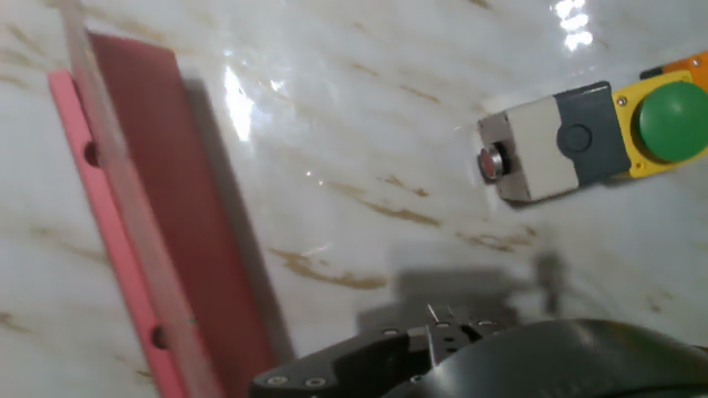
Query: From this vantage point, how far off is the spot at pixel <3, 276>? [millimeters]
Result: Approx. 426 mm
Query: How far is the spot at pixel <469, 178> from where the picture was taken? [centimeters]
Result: Approx. 45.5 cm
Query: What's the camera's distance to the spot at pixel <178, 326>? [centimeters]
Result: Approx. 29.1 cm
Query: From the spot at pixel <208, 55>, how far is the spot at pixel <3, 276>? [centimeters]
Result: Approx. 25.6 cm
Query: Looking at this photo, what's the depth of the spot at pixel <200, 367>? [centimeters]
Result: Approx. 26.7 cm
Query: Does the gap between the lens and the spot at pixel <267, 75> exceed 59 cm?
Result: No
